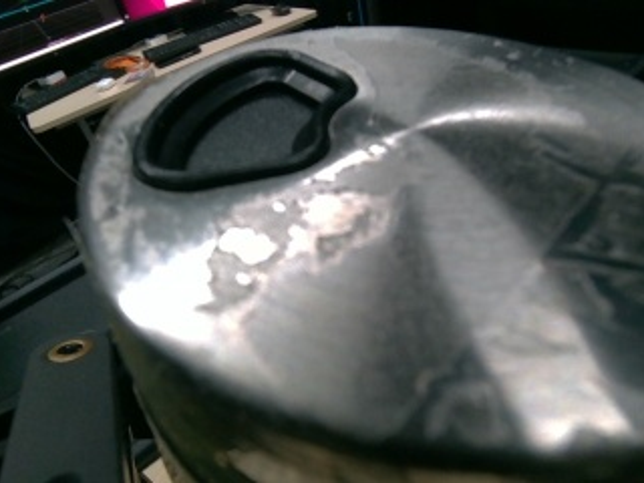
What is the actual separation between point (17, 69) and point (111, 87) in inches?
14.70

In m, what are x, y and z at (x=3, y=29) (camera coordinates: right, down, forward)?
(-1.011, -0.673, 1.363)

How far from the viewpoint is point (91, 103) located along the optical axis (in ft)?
4.243

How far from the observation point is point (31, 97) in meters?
1.423

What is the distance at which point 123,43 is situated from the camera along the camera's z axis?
1.591m

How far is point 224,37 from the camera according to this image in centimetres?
150.8

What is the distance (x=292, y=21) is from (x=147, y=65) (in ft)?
1.687

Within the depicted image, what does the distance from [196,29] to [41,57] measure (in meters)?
0.542

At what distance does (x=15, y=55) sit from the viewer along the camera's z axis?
141.0cm

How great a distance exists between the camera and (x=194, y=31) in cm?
163.0

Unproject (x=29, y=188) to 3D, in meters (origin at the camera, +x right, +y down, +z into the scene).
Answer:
(-1.234, -0.225, 1.815)

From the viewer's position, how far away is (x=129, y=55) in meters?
1.539

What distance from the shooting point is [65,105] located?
51.84 inches

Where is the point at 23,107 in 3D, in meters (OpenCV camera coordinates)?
(-0.940, -0.421, 1.354)

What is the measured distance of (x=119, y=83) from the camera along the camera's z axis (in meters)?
1.371
